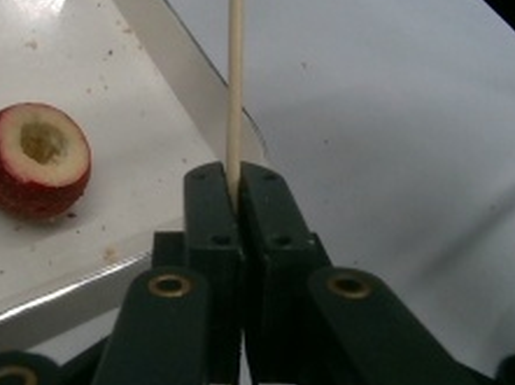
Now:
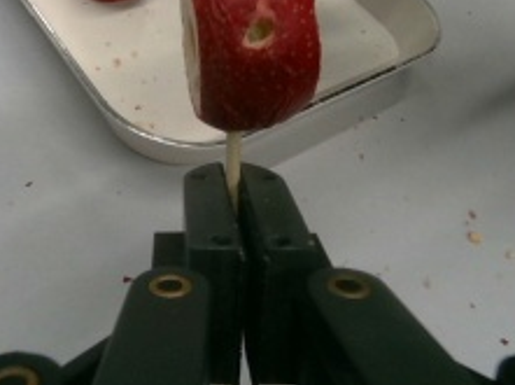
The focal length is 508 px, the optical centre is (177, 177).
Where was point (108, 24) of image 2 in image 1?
out of view
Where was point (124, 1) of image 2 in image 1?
out of view
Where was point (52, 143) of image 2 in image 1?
out of view
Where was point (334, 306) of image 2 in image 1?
on the gripper
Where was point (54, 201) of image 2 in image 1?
out of view
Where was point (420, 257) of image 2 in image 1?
out of view
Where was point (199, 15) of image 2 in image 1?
moved
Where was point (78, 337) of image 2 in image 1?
out of view
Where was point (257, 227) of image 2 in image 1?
on the gripper
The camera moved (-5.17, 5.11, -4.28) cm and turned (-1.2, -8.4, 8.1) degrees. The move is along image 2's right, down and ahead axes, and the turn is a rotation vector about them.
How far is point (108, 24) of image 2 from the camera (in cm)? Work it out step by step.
Match in image 1: out of view, so can't triangulate
Depth by eye ≈ 18.6 cm
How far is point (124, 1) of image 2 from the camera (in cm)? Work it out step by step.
Match in image 1: out of view, so can't triangulate
Depth by eye ≈ 19.5 cm
